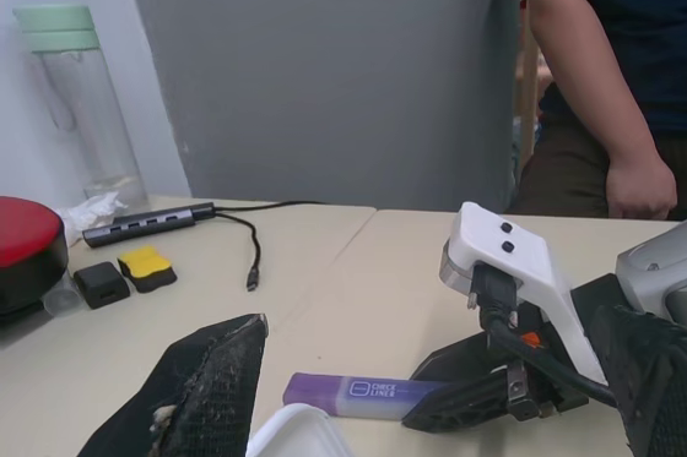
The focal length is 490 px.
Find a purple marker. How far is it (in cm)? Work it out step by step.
Location: (339, 395)
Edge pixels: (363, 416), (365, 377)
Apparent size = √((365 - 363)² + (416 - 377)²) = 39 px
Real size ≈ 2.4 cm
Depth = focal length × real size / apparent size = 490 × 2.4 / 39 = 30.2 cm
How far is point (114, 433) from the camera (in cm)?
6.1
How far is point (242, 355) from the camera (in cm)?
8.8
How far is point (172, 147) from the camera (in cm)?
83.3
